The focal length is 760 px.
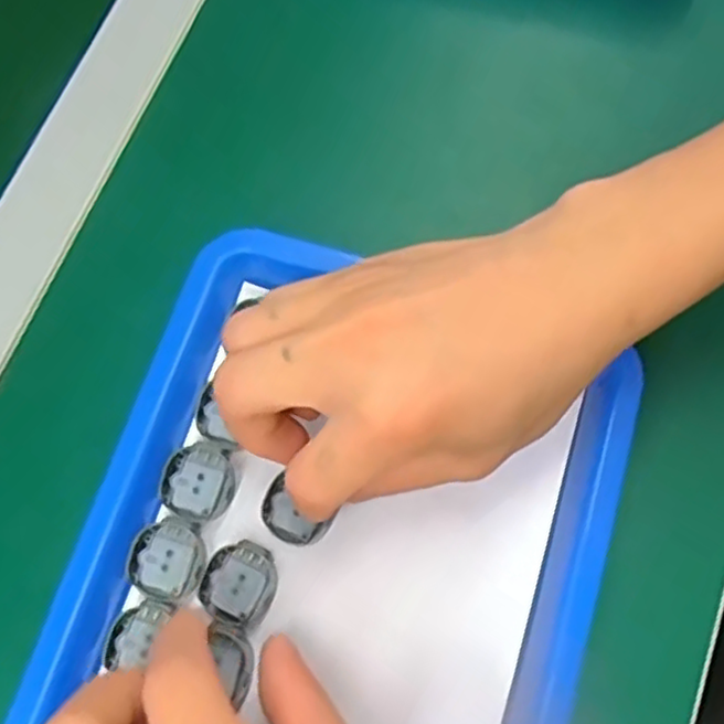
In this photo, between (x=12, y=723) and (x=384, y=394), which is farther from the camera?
(x=12, y=723)

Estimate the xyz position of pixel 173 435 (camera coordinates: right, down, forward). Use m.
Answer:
(-0.073, 0.029, 0.294)

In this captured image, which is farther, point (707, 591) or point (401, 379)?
point (707, 591)

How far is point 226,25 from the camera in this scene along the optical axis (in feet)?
1.17

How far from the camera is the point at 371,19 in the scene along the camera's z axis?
0.36 meters

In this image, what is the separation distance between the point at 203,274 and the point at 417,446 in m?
0.12

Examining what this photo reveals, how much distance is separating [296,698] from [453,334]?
120mm

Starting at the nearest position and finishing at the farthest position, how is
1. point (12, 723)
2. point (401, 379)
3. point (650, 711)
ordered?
point (401, 379), point (12, 723), point (650, 711)

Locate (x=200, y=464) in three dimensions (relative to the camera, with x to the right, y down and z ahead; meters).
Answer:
(-0.061, 0.039, 0.287)

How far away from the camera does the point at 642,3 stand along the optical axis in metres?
0.36

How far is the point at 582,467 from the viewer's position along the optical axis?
0.917 feet

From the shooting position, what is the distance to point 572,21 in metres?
0.36

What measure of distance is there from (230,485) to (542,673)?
0.13m

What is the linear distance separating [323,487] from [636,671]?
0.677 feet

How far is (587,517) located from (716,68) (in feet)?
0.75

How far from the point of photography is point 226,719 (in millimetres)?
199

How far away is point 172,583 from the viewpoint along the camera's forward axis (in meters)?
0.28

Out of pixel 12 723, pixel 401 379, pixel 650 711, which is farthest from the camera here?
pixel 650 711

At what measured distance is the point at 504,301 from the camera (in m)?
0.22

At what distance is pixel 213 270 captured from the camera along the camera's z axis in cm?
29.3

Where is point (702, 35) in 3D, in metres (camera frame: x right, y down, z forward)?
(0.162, -0.155, 0.360)

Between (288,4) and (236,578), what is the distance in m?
0.26

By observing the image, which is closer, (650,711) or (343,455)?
(343,455)
